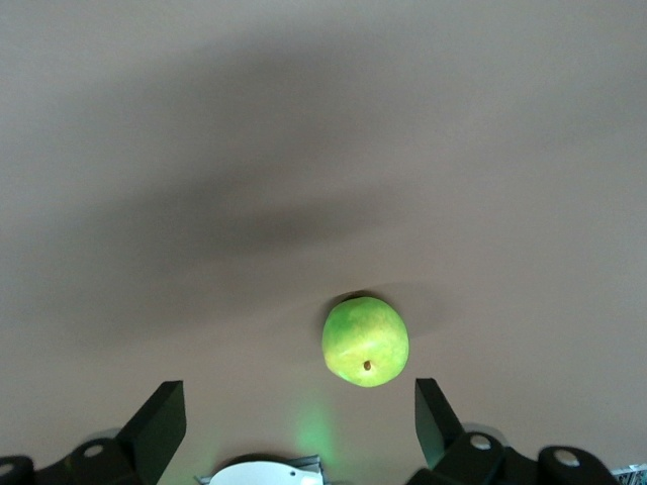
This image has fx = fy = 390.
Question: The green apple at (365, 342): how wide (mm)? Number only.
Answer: 81

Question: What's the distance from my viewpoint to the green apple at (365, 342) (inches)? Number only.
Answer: 13.7

